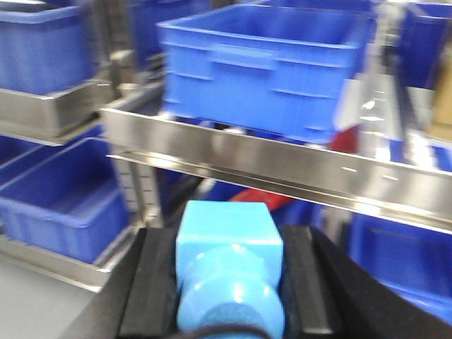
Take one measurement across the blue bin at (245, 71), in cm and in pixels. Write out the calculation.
True span ≈ 32.1 cm
Opposite edges: (167, 66), (345, 78)
Span in pixels = √((345 − 167)² + (78 − 66)²) = 178 px
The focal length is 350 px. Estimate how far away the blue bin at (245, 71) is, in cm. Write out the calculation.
Distance from the camera = focal length × true span ÷ span in pixels = 350 × 32.1 ÷ 178 = 63.1 cm
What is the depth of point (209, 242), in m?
0.099
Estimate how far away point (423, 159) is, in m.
0.612
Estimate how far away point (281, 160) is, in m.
0.611
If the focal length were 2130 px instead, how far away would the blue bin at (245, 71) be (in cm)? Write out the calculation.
Distance from the camera = focal length × true span ÷ span in pixels = 2130 × 32.1 ÷ 178 = 384.1 cm
